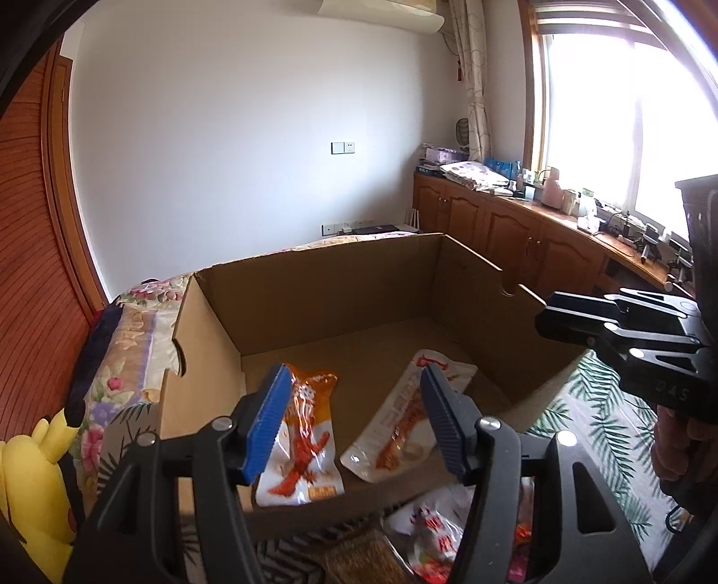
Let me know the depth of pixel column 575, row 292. 1008 mm
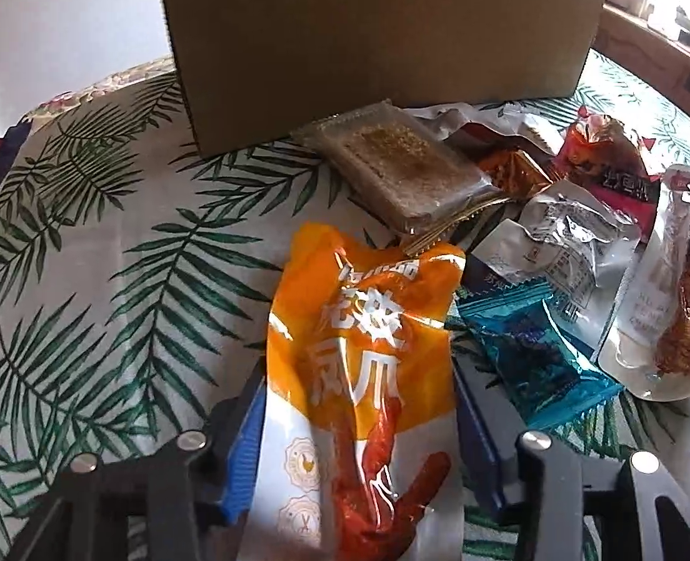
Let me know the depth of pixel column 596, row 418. 114 mm
